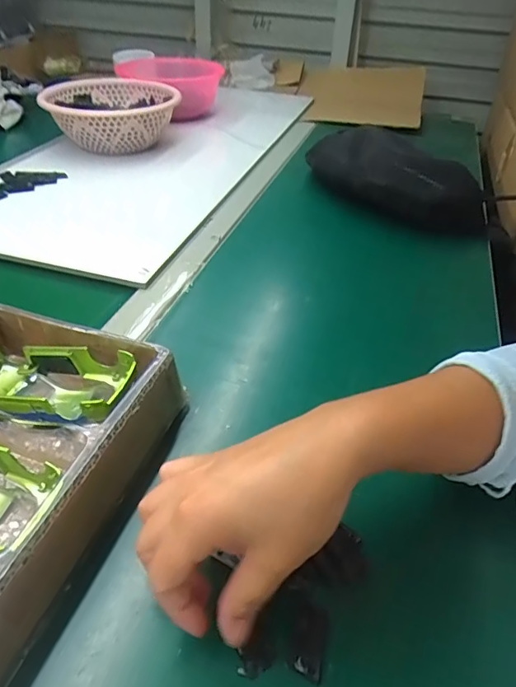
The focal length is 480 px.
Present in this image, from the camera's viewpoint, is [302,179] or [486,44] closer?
[302,179]

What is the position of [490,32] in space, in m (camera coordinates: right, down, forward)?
(0.508, -0.679, 1.037)

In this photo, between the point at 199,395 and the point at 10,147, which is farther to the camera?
the point at 10,147

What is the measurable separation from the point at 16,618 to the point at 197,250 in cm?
39.3

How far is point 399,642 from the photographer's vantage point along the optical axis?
9.80 inches

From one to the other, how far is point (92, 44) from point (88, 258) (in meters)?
0.986

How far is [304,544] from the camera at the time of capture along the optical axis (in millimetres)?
206

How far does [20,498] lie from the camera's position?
0.918 ft

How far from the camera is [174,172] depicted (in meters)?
0.770

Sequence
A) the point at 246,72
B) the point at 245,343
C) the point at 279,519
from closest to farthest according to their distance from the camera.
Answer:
the point at 279,519
the point at 245,343
the point at 246,72

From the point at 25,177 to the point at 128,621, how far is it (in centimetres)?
58.7

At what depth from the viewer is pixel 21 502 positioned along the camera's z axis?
0.279m

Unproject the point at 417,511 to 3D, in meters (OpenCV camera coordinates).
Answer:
(0.095, 0.100, 0.283)

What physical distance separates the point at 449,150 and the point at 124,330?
745 mm

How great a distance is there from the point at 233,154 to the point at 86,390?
1.879 feet

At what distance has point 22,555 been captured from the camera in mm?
219

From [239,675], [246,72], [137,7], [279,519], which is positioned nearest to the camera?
[279,519]

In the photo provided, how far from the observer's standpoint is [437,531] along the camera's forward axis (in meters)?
0.278

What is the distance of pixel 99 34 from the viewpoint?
4.206ft

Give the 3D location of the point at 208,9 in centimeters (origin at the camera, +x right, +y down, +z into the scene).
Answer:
(-10.8, -72.2, 102.8)

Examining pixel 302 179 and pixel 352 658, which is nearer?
pixel 352 658

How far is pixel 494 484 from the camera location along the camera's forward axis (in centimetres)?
27.3

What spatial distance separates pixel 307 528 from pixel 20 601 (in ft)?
0.445
